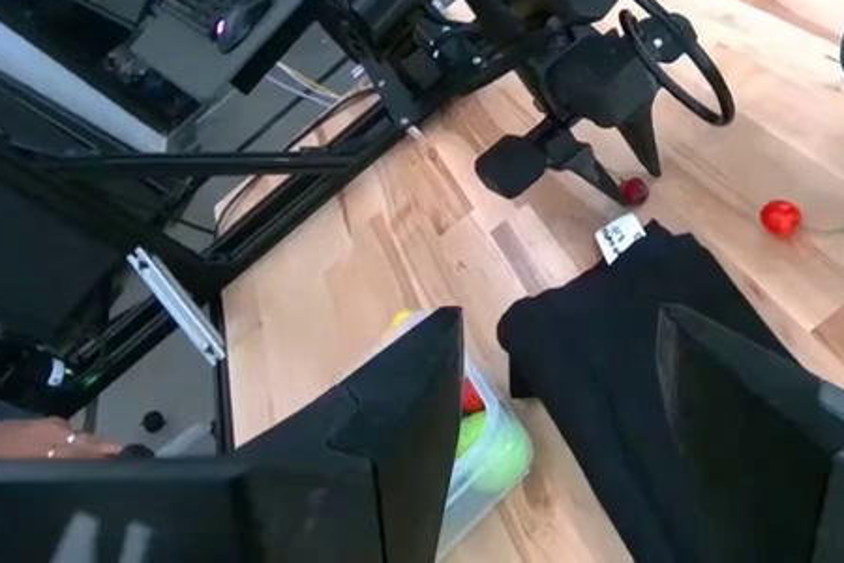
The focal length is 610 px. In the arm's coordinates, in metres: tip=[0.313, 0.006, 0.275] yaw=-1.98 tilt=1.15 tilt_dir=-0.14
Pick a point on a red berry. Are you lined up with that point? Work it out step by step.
Red berry: pixel (781, 213)
Spot straight below the gripper: below the picture
Error right in the picture: about 0.040 m
Error up in the picture: about 0.212 m
Picture right, in the arm's axes = (cos(yaw), sin(yaw)) = (cos(-1.98), sin(-1.98)) = (-0.398, -0.917)
Picture up, in the arm's axes = (-sin(yaw), cos(yaw)) = (0.917, -0.398)
Move = error right * picture right + error up * picture up = 0.040 * (-0.398, -0.917) + 0.212 * (0.917, -0.398) = (0.178, -0.121) m
Goal = tip + move = (0.313, 0.006) + (0.178, -0.121) = (0.491, -0.115) m
Distance to move = sqrt(0.178^2 + (-0.121)^2) = 0.215 m
Lined up (within 0.02 m)? 0.215 >= 0.02, so no
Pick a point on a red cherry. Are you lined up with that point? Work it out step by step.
Red cherry: pixel (634, 190)
Spot straight below the gripper: below the picture
Error right in the picture: about -0.054 m
Error up in the picture: about 0.281 m
Picture right, in the arm's axes = (cos(yaw), sin(yaw)) = (cos(-1.98), sin(-1.98)) = (-0.398, -0.917)
Picture up, in the arm's axes = (-sin(yaw), cos(yaw)) = (0.917, -0.398)
Move = error right * picture right + error up * picture up = -0.054 * (-0.398, -0.917) + 0.281 * (0.917, -0.398) = (0.279, -0.062) m
Goal = tip + move = (0.313, 0.006) + (0.279, -0.062) = (0.592, -0.056) m
Distance to move = sqrt(0.279^2 + (-0.062)^2) = 0.286 m
Lined up (within 0.02 m)? 0.286 >= 0.02, so no
